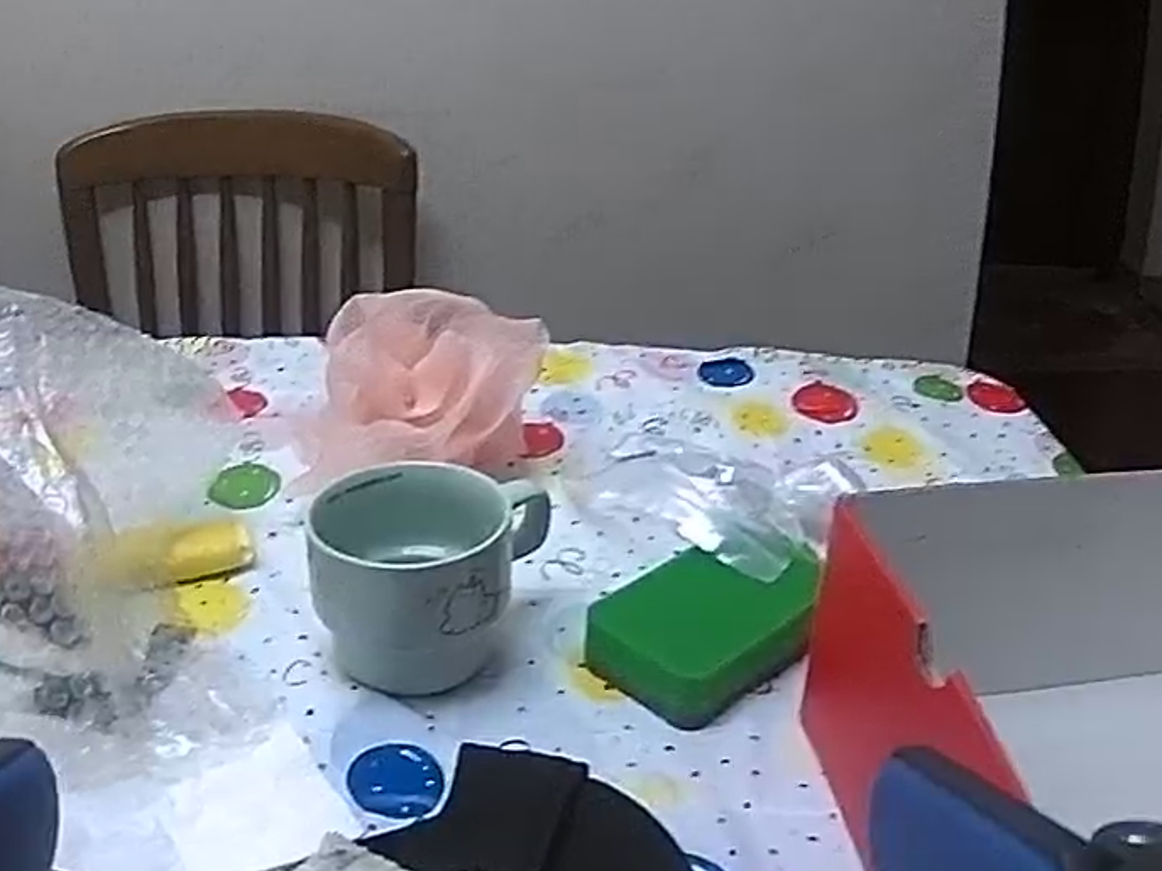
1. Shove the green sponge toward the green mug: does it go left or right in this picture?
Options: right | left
left
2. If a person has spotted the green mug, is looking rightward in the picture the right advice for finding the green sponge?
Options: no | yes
yes
